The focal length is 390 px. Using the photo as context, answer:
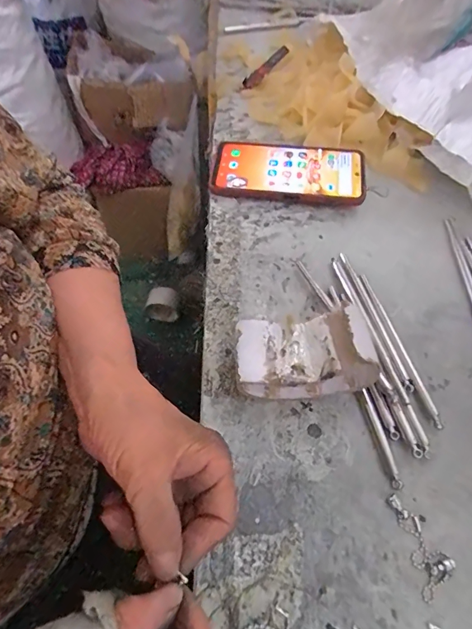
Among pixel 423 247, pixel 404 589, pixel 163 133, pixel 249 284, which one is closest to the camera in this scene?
pixel 404 589

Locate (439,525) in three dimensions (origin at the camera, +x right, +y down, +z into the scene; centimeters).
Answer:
(13.6, 14.1, 26.2)

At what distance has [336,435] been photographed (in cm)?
28.9

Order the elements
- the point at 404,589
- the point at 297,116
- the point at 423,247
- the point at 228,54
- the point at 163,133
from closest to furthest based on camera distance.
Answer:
the point at 404,589 → the point at 423,247 → the point at 297,116 → the point at 228,54 → the point at 163,133

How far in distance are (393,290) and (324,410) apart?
14.8cm

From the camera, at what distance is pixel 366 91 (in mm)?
501

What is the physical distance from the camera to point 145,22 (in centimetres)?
85.3

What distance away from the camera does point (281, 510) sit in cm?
26.1

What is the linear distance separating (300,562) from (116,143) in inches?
35.54

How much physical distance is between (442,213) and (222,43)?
0.454m

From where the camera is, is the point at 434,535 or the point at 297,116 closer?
the point at 434,535

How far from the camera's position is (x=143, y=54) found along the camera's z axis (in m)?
0.937

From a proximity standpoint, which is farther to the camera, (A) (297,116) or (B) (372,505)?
(A) (297,116)

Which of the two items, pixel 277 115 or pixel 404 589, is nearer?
pixel 404 589

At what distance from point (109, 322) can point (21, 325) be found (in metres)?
0.053

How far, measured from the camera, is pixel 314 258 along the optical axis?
38.2 cm

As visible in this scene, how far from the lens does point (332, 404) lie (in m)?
0.304

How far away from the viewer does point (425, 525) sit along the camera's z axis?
0.857 ft

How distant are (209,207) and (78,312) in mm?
211

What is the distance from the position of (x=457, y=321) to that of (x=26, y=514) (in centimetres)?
36.3

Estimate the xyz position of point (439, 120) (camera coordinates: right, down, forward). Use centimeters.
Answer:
(22.8, -21.7, 43.8)

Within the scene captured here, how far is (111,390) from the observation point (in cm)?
21.9

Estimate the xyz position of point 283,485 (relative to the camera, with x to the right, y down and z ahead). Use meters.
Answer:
(0.032, 0.118, 0.269)
